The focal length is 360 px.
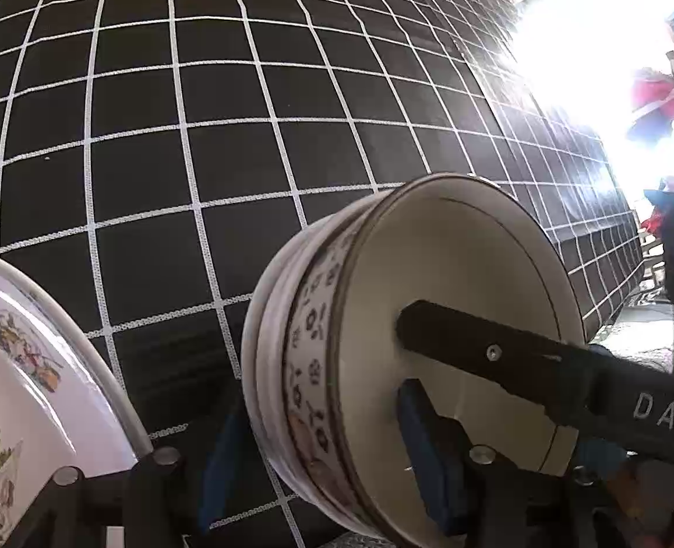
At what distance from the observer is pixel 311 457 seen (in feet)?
0.29

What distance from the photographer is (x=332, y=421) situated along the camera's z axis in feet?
0.27

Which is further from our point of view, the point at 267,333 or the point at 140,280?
the point at 140,280

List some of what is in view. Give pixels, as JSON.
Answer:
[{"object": "black grid tablecloth", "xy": [201, 105]}]

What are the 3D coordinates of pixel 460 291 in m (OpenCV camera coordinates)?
(0.054, 0.007, 0.150)

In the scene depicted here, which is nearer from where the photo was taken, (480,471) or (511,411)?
(480,471)

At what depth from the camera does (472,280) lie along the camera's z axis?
0.491ft

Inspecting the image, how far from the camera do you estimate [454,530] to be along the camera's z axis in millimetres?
61

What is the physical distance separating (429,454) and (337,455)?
24mm

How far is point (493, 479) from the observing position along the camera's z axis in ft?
0.21

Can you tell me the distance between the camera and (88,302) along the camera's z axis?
0.433ft

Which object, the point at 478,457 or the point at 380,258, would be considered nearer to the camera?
the point at 478,457

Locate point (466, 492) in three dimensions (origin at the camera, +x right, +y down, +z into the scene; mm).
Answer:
(30, 48, 65)

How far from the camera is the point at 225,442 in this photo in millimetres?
83

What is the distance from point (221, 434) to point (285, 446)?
0.02 metres

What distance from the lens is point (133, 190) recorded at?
153mm

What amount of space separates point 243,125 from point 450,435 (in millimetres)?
190

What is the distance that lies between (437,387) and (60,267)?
178mm
